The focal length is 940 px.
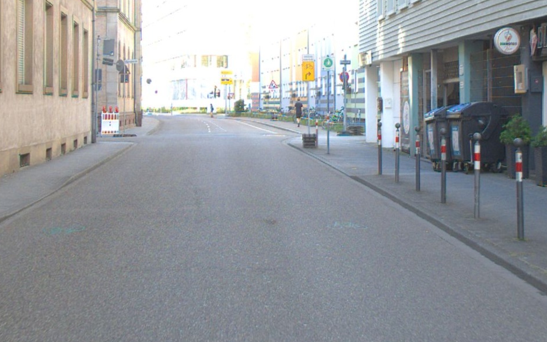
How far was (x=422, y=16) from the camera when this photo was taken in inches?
1027

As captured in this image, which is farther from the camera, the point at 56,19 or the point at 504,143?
the point at 56,19

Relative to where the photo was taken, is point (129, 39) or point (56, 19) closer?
point (56, 19)

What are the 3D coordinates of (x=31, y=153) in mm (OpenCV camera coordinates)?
(-5526, -388, 21840)

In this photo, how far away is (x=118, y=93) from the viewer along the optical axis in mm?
48134

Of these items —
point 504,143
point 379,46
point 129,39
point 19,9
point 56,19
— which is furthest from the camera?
point 129,39

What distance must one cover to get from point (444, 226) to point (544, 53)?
7.20m

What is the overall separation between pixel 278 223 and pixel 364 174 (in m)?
9.20

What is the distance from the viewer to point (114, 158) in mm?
27612

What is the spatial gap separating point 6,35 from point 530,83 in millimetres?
10578

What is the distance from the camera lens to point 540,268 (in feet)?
29.0

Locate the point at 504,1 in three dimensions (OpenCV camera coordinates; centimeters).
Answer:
(469, -326, 1874)

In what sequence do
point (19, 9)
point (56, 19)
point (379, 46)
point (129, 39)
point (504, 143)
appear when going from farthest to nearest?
point (129, 39) → point (379, 46) → point (56, 19) → point (19, 9) → point (504, 143)

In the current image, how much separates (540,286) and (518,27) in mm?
11207

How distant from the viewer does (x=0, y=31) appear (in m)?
19.0

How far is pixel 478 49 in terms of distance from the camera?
74.2 feet

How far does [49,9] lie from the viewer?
2464cm

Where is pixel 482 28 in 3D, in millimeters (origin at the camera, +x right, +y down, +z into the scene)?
(4576, -2949, 20288)

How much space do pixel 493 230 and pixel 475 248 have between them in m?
0.97

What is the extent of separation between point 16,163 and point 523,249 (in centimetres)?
1322

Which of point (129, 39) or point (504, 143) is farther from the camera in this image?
point (129, 39)

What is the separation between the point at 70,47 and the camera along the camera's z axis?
1101 inches

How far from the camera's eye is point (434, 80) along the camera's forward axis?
26467 millimetres
